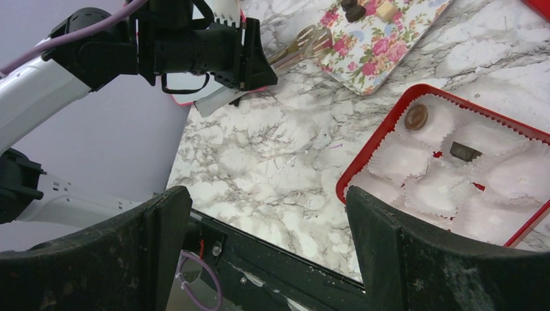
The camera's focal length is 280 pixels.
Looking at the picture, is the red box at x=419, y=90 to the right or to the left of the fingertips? right
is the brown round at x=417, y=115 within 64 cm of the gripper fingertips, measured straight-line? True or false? true
